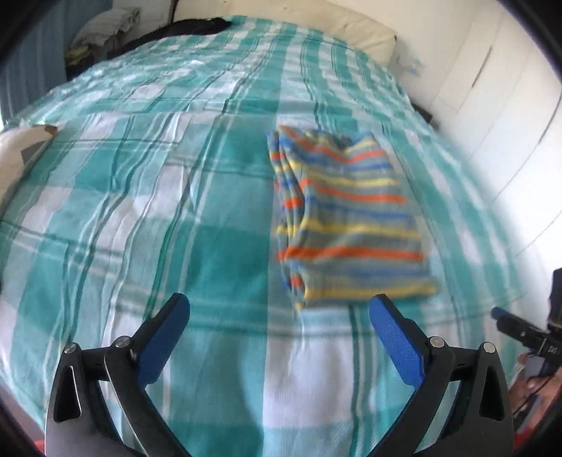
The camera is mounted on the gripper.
What is the direct line distance between the folded striped garment seen at [346, 218] and the teal plaid bedspread seen at [140, 183]?
a: 950 mm
b: 253 mm
c: 491 mm
b
What is the direct line distance between point [274, 386] and point [404, 369]?
a: 86 mm
b: 122 mm
b
What is the direct line distance between point [178, 406] and point [414, 225]?
a: 558 mm
b: 346 mm
b
What is the direct line distance between point [112, 198] and point [409, 126]?
a: 1503 mm
b: 851 mm
b
Estimate the camera's range to the teal plaid bedspread seen at [140, 183].
a: 115 mm
b: 224 mm
b
How far into the scene is the folded striped garment seen at [346, 218], counting from the camera?
a: 535 mm
b: 246 mm
c: 113 mm
d: 1164 mm
b
Point [178, 406] and point [409, 126]: which one is nearer to the camera?
a: point [178, 406]
b: point [409, 126]
a
Tell me how far into the scene point [404, 369] sits, measured from the camera.
a: 109 mm
b: 37 mm
c: 63 mm
c
